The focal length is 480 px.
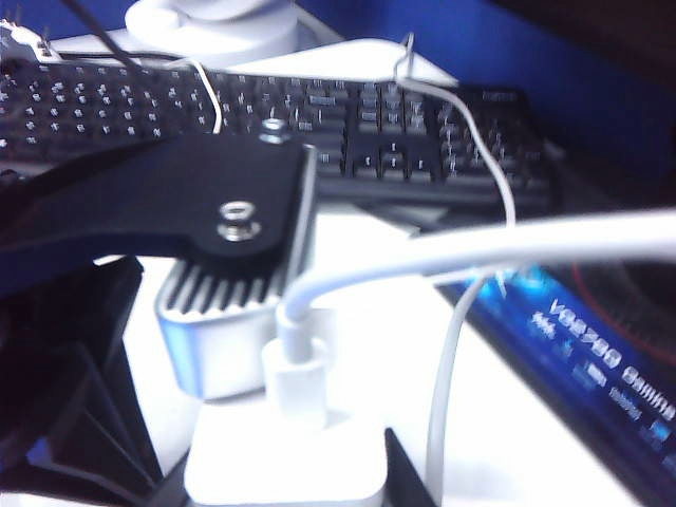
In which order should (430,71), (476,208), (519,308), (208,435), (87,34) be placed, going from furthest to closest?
(87,34)
(430,71)
(476,208)
(519,308)
(208,435)

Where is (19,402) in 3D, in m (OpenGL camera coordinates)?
(-0.069, -0.032, -0.103)

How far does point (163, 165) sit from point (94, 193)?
14 mm

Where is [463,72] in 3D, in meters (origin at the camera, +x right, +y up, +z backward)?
(0.120, 0.182, -0.488)

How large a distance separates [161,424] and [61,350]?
0.135 m

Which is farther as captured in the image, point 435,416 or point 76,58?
point 76,58

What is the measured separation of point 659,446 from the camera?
0.230 m

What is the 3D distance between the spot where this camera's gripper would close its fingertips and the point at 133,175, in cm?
6.3

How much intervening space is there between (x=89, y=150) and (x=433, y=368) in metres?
0.274

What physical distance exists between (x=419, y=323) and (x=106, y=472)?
0.611 feet

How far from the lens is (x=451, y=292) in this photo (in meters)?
0.293

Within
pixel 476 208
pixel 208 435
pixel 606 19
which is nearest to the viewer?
pixel 208 435

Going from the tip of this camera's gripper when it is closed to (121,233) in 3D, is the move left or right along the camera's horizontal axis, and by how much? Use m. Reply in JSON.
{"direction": "left", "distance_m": 0.029}

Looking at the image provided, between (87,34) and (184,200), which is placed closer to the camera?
(184,200)

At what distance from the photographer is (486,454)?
0.766 ft

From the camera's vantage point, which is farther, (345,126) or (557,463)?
(345,126)

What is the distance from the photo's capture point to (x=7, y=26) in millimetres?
495

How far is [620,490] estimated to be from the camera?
0.224m

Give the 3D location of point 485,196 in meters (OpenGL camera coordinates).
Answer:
(0.097, 0.038, -0.330)

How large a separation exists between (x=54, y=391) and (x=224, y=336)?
60 mm

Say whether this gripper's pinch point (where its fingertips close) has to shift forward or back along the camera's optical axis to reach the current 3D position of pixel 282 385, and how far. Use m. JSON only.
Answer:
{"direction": "back", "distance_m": 0.022}

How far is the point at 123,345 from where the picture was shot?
0.493 ft

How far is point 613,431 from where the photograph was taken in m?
0.234

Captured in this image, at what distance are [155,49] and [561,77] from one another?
40.7 centimetres

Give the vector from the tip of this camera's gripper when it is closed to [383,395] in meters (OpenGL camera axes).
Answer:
(0.030, -0.038, -0.156)

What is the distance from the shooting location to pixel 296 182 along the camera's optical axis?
96 mm

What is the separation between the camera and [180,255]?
8.0 centimetres
